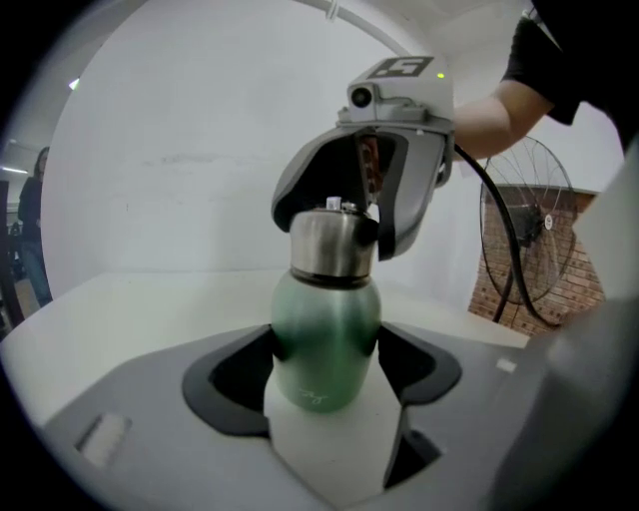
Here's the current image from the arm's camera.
Prompt: By how much does the camera's distance to the spot at pixel 458,224 exceed its distance to the spot at pixel 278,155? Give it in millimeters. Leave out the unit.
Response: 348

Prompt: how far past the spot at pixel 403,308 is the spot at pixel 278,263, depth-wise
Give it in millimeters. Leave out the unit.
Response: 134

Prompt: how much deeper in the frame is the spot at pixel 444,272 than the spot at pixel 299,140
Give it in millimeters. Leave out the unit.
Response: 385

